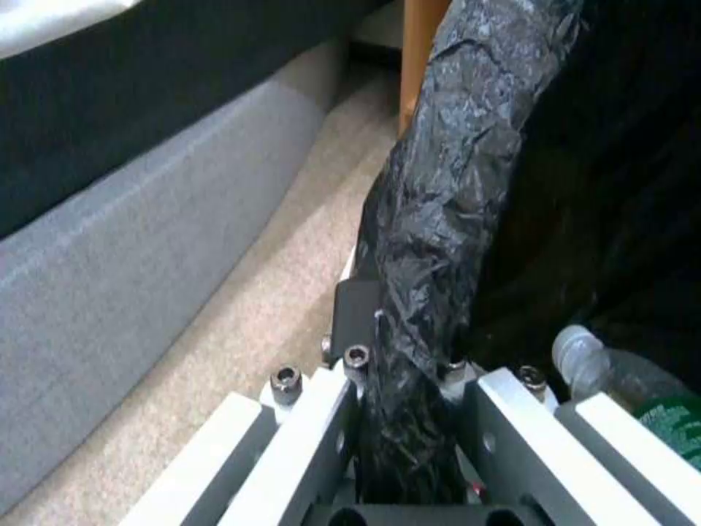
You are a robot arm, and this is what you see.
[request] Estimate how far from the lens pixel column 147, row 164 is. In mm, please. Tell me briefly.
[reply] Approximately 409 millimetres.
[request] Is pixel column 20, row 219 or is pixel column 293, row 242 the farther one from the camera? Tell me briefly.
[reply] It's pixel column 293, row 242.
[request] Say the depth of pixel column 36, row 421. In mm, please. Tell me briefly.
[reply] It's about 355 millimetres away.
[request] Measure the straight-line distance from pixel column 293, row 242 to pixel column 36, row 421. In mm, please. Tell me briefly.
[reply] About 363 millimetres.
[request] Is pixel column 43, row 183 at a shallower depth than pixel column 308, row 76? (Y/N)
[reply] Y
